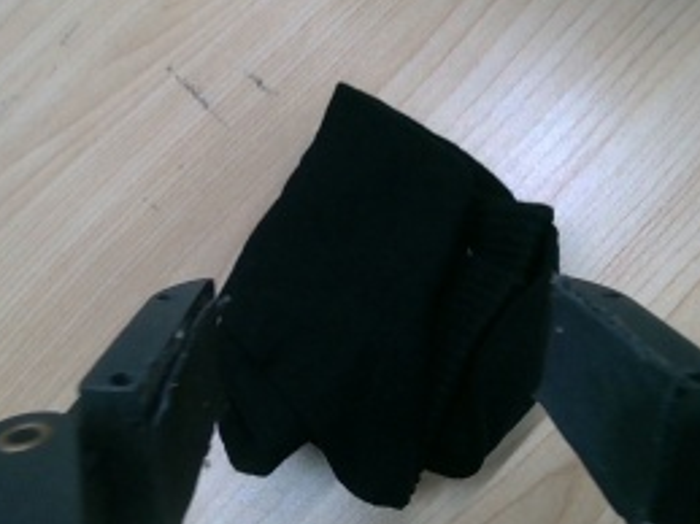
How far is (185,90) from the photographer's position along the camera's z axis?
0.791ft

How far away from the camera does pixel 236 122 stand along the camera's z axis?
23.1 cm

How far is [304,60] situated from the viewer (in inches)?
9.20

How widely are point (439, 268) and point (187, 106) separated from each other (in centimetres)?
12.9

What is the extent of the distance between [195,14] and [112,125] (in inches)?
2.36

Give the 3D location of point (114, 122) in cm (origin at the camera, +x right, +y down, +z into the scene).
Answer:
(-9.9, -5.8, 24.4)

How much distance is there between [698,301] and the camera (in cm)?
17.9

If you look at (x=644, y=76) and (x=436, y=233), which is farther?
(x=644, y=76)

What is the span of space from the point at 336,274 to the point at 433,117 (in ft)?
0.238

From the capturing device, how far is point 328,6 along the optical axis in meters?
0.239

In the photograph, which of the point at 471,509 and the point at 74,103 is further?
the point at 74,103

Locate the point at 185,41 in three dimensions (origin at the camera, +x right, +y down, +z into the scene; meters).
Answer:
(-0.070, -0.093, 0.249)

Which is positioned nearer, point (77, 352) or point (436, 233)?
point (436, 233)

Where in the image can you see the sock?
(385, 298)

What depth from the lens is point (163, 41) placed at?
25.2 cm

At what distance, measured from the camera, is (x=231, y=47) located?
0.798ft

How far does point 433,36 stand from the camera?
0.225 metres

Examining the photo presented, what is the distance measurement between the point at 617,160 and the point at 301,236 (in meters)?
0.106
